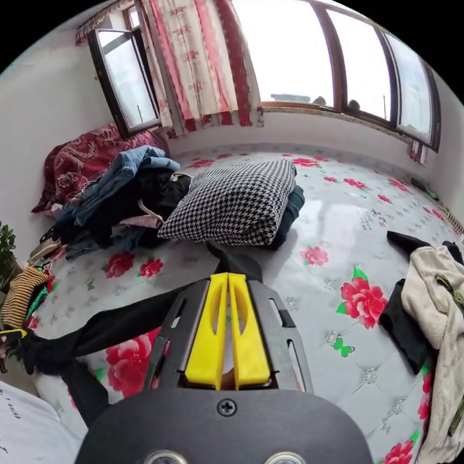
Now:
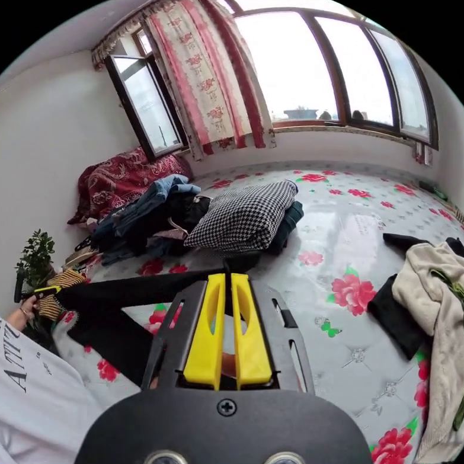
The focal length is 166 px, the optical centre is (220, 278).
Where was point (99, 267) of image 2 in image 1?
[63, 262]
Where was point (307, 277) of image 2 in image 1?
[313, 280]
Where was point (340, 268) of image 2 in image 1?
[347, 270]
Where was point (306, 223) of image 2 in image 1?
[304, 212]
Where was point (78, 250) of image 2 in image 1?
[42, 242]
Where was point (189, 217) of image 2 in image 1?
[165, 199]
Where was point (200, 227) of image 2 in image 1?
[179, 213]
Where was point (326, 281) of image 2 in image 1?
[335, 286]
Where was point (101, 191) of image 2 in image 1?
[67, 172]
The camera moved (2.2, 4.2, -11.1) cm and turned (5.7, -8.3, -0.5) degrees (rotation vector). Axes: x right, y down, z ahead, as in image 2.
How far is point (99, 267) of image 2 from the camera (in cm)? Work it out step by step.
Same point in image 1: (63, 262)
Lens distortion: too large to triangulate
Depth: about 85.7 cm
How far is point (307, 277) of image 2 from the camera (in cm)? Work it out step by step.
Same point in image 1: (313, 280)
Lens distortion: too large to triangulate
Depth: about 42.5 cm
